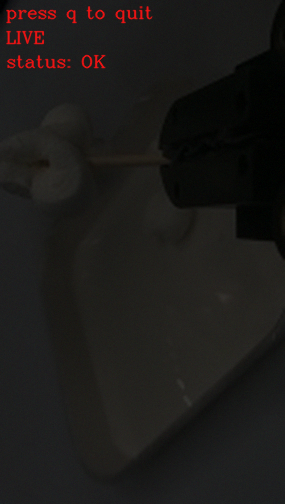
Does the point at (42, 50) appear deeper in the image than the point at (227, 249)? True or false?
True
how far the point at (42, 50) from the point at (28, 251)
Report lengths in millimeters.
180mm
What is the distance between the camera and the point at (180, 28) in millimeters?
293mm
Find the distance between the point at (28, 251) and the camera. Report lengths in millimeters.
387mm
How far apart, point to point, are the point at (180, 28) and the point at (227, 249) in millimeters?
142mm
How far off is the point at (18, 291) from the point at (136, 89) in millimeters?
165mm
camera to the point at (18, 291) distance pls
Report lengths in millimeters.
386mm
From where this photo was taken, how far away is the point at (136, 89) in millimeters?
316mm
